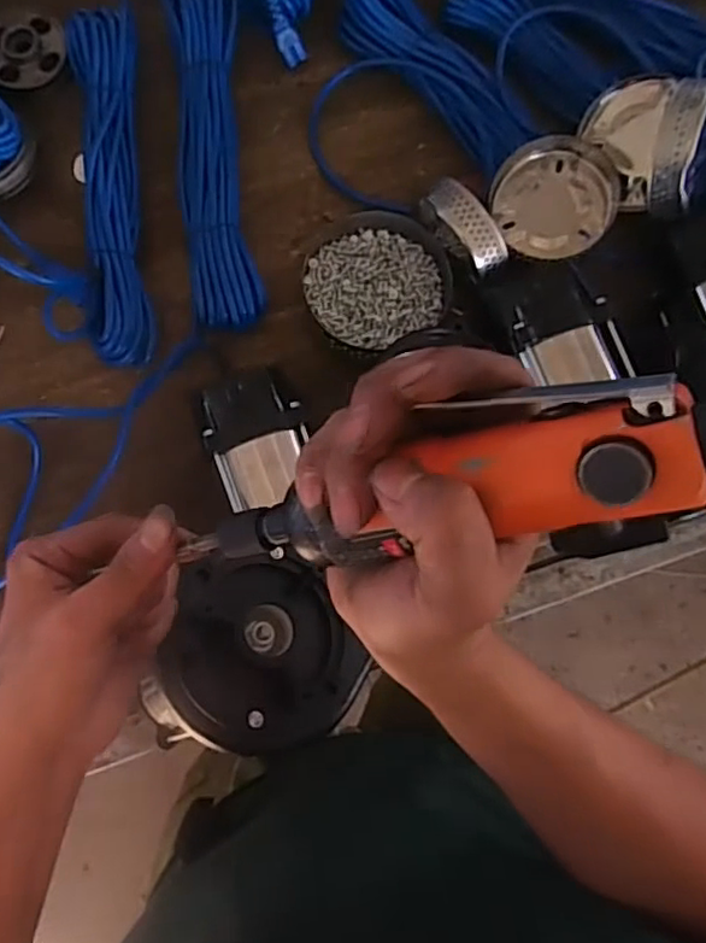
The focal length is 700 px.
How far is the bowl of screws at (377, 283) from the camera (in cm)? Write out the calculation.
Endpoints: (301, 283), (452, 283)
Physical span ≈ 14.1 cm
Span in the image = 452 − 301 = 151 px
Distance from the camera = focal length × physical span ÷ span in the image = 700 × 14.1 ÷ 151 = 65.4 cm
